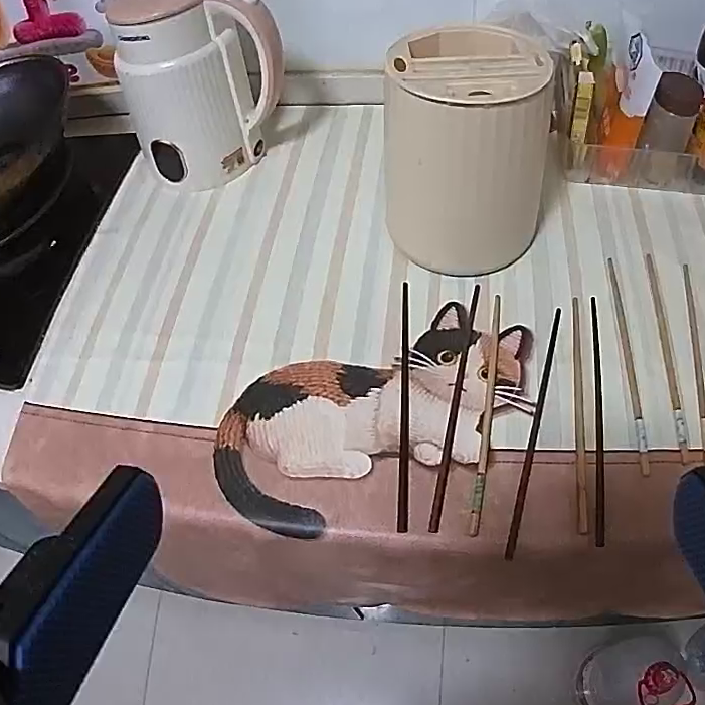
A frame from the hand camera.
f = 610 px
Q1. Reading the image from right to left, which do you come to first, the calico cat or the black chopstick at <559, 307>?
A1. the black chopstick

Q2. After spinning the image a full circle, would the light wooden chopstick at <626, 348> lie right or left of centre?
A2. right

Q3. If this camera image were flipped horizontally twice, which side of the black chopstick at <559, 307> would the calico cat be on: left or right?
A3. left

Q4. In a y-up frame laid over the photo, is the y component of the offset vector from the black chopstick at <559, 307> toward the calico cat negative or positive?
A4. negative

